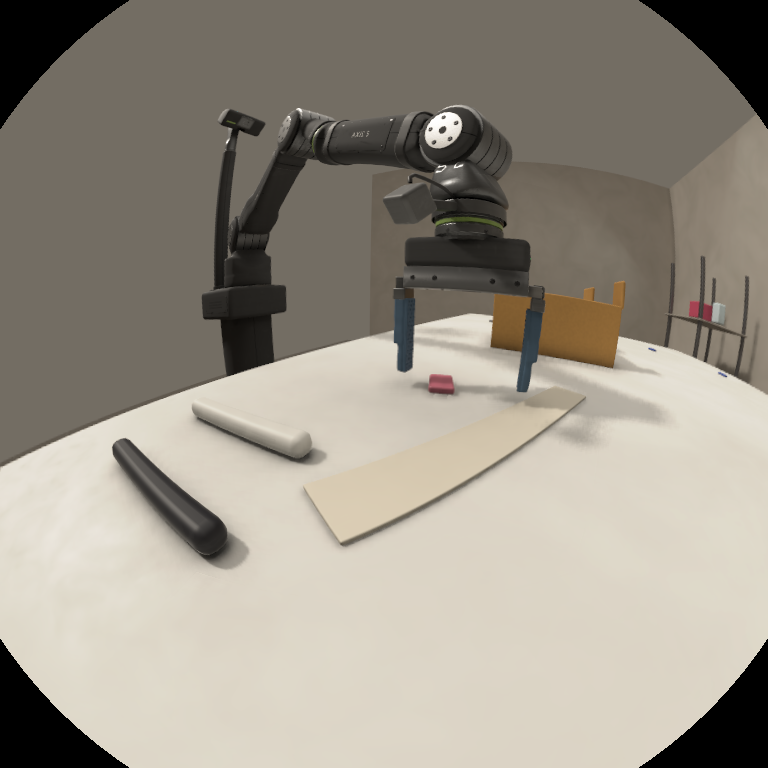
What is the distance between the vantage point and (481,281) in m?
0.21

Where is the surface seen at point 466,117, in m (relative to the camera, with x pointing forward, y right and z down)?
(0.148, 0.069, -0.222)

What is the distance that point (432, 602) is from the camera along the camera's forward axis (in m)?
0.07

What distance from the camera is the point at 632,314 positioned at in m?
2.17

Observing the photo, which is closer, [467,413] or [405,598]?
[405,598]

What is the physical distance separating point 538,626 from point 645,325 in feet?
11.95

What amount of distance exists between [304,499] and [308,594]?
54 millimetres

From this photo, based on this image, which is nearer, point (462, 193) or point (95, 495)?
point (95, 495)

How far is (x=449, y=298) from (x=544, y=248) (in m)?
1.32

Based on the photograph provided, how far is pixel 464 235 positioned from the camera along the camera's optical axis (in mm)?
198

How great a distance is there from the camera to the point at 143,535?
81 mm

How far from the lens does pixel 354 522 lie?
109mm

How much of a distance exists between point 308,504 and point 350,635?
69 millimetres

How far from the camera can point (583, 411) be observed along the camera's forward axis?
0.740 ft

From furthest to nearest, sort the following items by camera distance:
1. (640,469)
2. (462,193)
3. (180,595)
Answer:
(462,193), (640,469), (180,595)

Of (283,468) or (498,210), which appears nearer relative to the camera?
(283,468)

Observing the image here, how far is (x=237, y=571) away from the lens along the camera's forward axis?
7.9cm

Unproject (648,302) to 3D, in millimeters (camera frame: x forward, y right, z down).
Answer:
(2018, 2981, -919)

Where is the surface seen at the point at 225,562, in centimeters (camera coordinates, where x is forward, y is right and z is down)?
(8.2, -6.3, 7.1)

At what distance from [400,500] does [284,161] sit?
0.65m

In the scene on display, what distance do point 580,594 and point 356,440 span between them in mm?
156

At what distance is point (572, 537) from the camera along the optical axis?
0.09m

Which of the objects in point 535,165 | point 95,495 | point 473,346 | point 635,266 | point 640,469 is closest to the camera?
point 95,495
